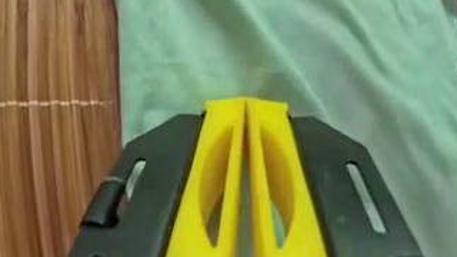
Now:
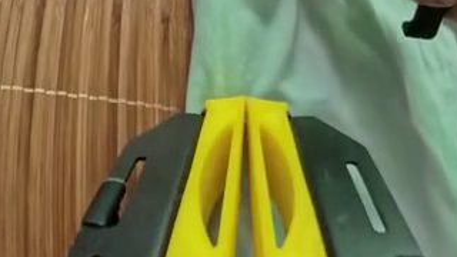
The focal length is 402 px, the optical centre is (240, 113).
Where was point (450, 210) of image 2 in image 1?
[442, 174]
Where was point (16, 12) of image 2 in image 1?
out of view
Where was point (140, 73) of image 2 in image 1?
[52, 70]
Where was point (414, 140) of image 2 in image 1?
[390, 102]
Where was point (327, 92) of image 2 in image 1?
[285, 64]
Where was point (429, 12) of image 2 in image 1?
moved
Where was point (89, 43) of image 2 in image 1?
out of view
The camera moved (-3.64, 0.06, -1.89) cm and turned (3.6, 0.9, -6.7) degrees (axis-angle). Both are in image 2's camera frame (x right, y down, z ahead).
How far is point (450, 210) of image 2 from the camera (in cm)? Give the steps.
Same point in image 1: (442, 174)
Lens distortion: too large to triangulate
Estimated depth: about 35.8 cm
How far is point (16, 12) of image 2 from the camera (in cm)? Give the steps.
Same point in image 1: out of view, so can't triangulate
Estimated depth: about 15.1 cm
